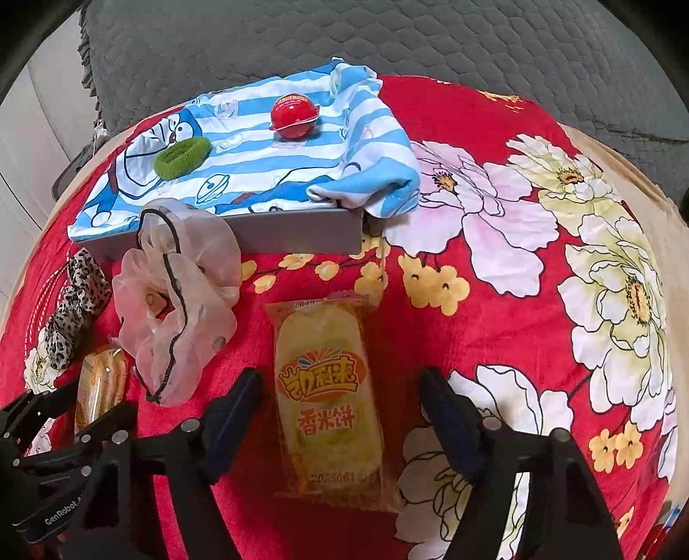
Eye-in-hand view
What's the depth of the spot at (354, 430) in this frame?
89 millimeters

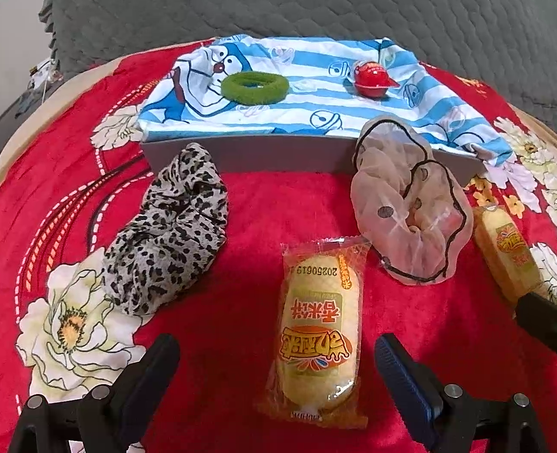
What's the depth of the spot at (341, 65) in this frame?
329 millimeters

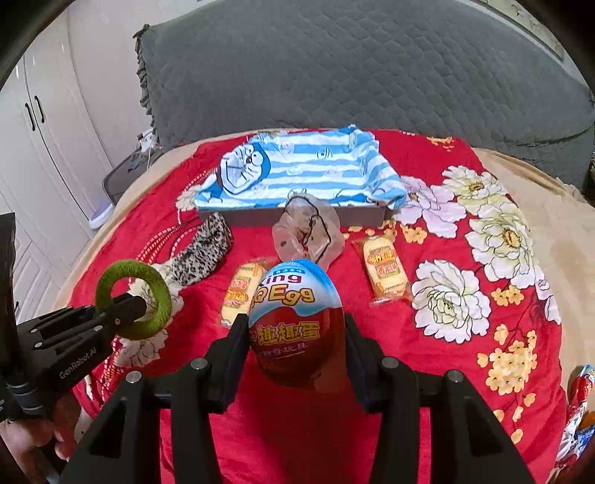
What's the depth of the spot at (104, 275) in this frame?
134 millimeters

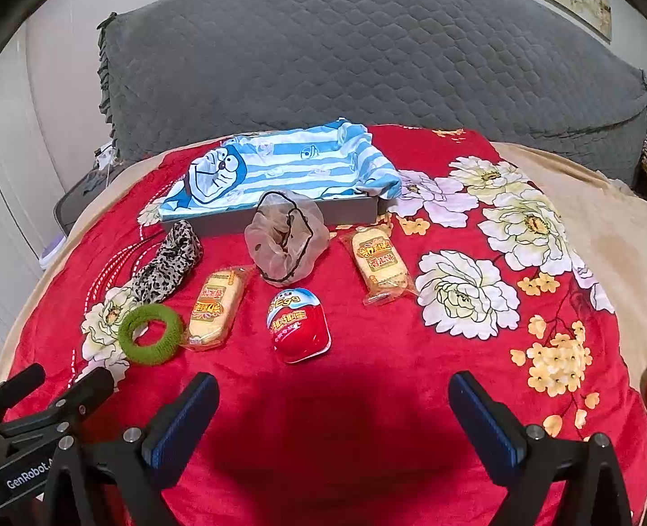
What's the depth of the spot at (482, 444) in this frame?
66 millimeters

